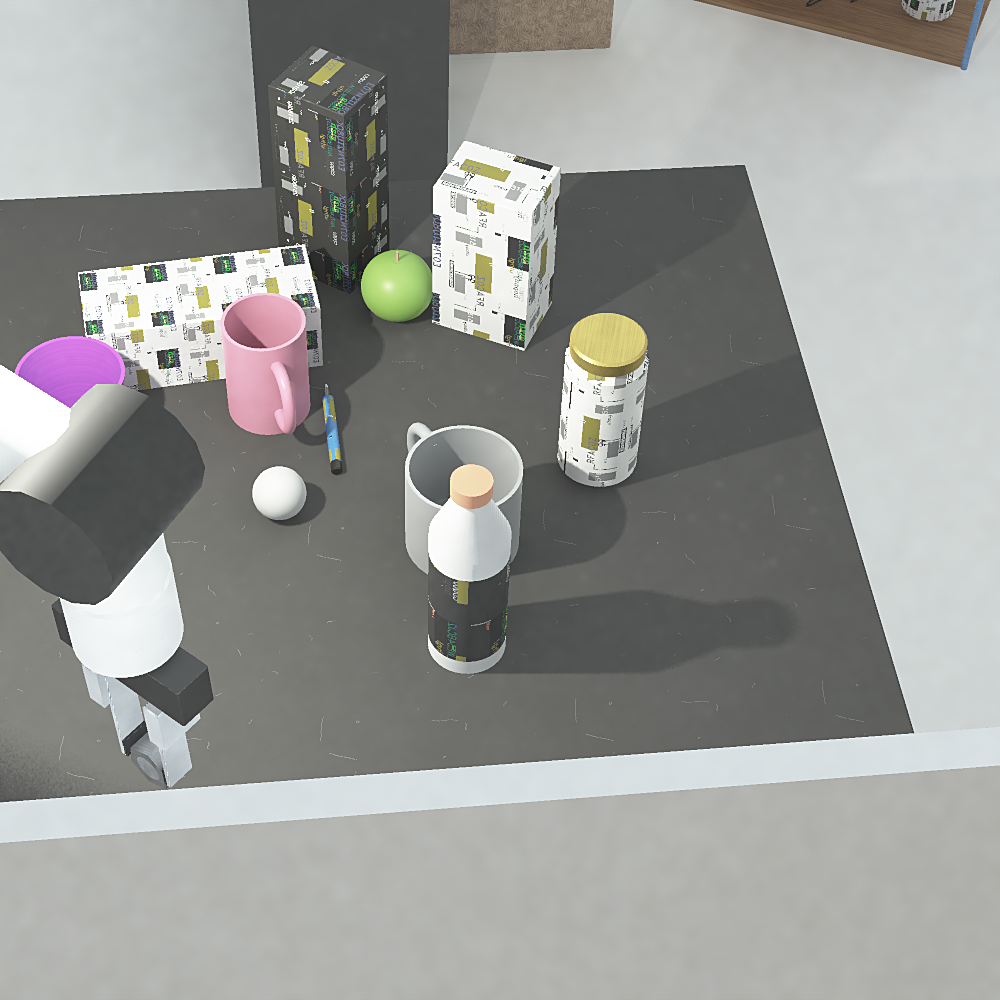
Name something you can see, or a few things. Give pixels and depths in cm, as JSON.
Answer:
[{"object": "bottle", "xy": [468, 575], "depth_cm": 142.6}, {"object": "ball", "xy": [279, 493], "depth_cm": 157.8}]

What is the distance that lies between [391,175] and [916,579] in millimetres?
1052

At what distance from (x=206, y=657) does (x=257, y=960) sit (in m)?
0.600

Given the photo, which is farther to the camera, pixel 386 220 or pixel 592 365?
pixel 386 220

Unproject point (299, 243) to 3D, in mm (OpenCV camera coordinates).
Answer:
(-177, -226, 1774)

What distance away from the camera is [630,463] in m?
1.633

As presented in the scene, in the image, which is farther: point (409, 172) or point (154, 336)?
point (409, 172)

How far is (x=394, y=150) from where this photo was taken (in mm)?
3088

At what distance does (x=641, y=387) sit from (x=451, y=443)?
0.155 metres

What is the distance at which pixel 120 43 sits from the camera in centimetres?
337.5

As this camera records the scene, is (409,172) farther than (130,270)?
Yes

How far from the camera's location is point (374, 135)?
170.0 cm

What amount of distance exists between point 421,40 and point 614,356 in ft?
4.995

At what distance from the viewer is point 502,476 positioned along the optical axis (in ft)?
5.212

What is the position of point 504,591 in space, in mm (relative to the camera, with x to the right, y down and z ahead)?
(3, 67, 1465)

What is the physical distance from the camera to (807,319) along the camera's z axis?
117.37 inches

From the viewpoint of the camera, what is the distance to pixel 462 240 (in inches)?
66.12

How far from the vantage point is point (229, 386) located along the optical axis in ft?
5.416
